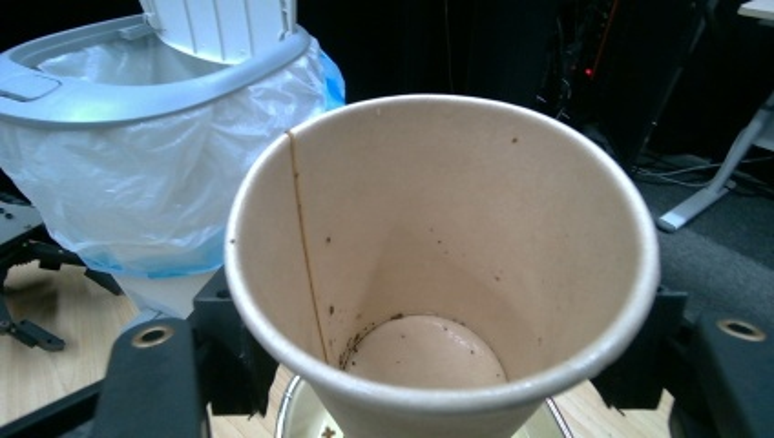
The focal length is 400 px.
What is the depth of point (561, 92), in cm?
175.5
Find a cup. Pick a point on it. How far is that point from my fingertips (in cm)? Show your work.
Where the fingertips would meet: pixel (417, 242), depth ≈ 11.2 cm
Cup: pixel (442, 247), depth ≈ 11.8 cm
Ahead = object depth - fingertip depth = 11.8 - 11.2 = 0.6 cm
Right of the fingertips ≈ 0.8 cm
Down from the fingertips ≈ 0.2 cm
Total distance = √(ahead² + right² + down²) = √(0.6² + 0.8² + 0.2²) = 1.0 cm
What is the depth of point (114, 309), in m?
0.410
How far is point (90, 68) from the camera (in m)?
0.316
